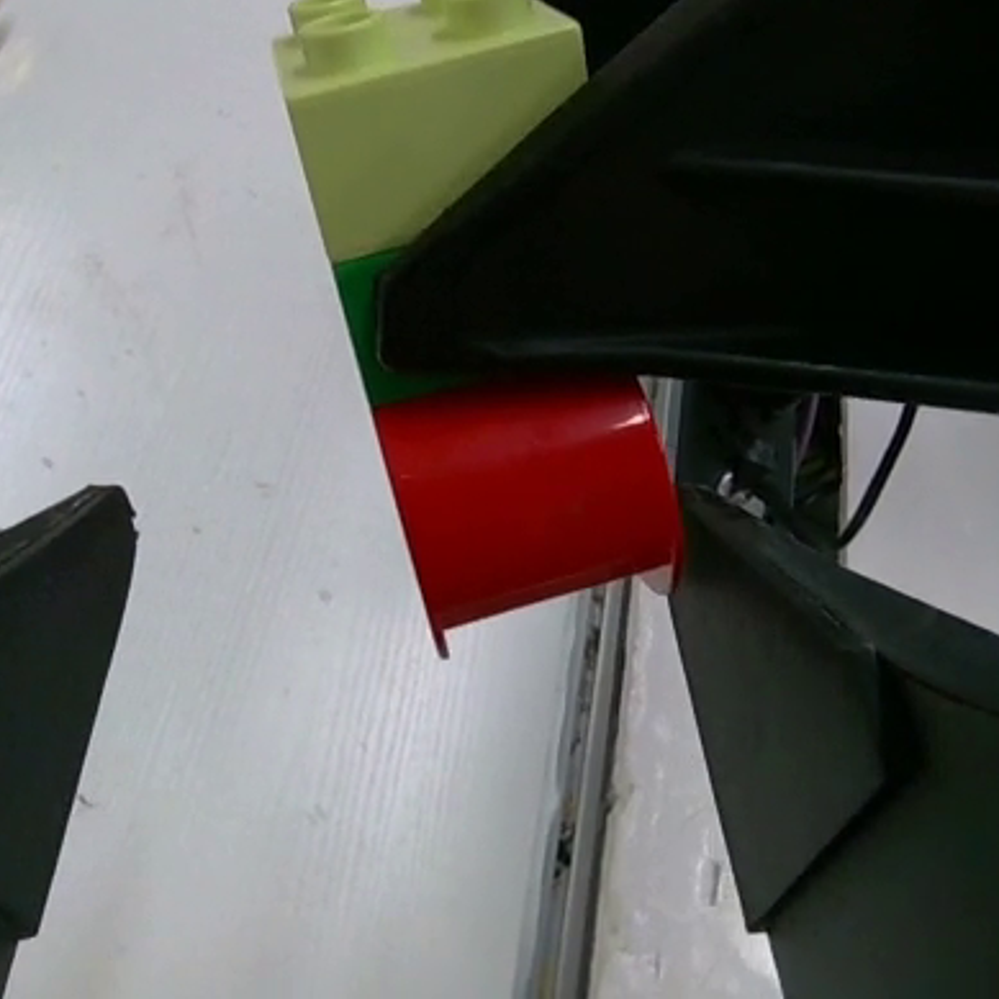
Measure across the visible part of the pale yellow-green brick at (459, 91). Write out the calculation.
Real size ≈ 3.2 cm
Endpoints: (297, 136), (584, 58)
Size in pixels = √((584 - 297)² + (136 - 58)²) = 297 px
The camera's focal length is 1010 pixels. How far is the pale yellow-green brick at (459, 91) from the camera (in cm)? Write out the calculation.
Depth = focal length · real size / size in pixels = 1010 · 3.2 / 297 = 10.9 cm
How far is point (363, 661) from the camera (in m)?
0.420
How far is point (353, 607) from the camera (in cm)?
42.7
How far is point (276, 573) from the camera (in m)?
0.419
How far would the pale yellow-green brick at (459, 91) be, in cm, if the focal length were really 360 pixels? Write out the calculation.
Depth = focal length · real size / size in pixels = 360 · 3.2 / 297 = 3.9 cm
